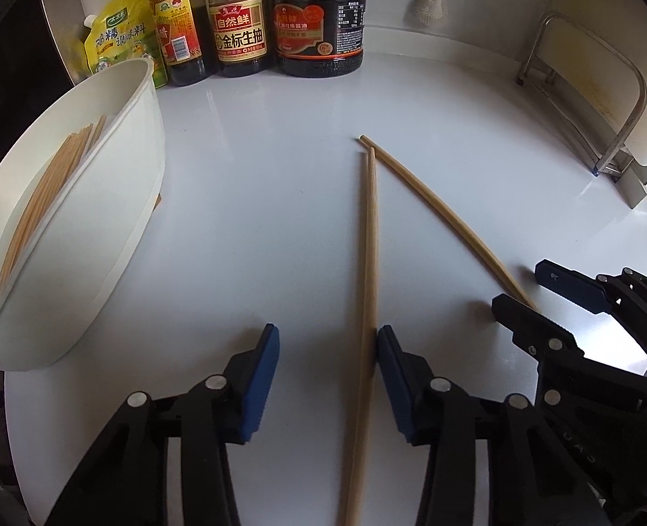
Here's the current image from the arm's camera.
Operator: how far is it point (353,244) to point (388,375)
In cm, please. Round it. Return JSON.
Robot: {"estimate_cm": 8}
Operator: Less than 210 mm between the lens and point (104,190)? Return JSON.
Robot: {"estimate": true}
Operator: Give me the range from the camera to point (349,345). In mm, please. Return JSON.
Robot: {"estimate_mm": 126}
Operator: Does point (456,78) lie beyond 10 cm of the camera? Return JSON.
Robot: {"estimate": true}
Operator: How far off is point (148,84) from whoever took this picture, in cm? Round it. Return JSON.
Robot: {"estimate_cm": 11}
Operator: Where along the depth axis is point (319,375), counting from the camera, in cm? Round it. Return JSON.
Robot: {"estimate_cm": 12}
